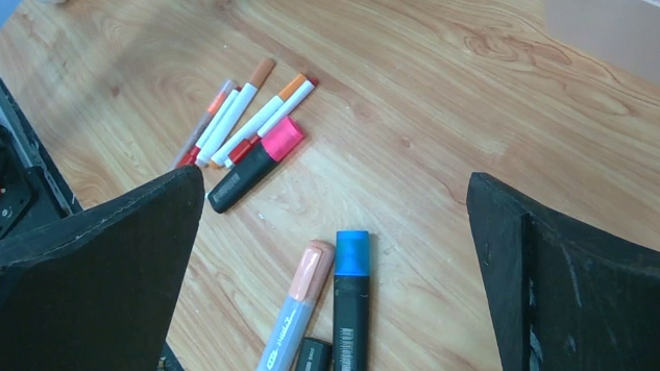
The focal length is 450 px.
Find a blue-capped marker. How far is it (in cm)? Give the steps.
Location: (353, 241)
Endpoints: (333, 303), (369, 304)
Apparent span = √((369 - 333)² + (304 - 303)²) = 36 px
True span ≈ 2.5 cm
Distance = focal length · true span / apparent span = 450 · 2.5 / 36 = 31.2 cm
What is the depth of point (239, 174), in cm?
39.5
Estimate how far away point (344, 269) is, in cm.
32.4
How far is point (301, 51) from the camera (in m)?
0.432
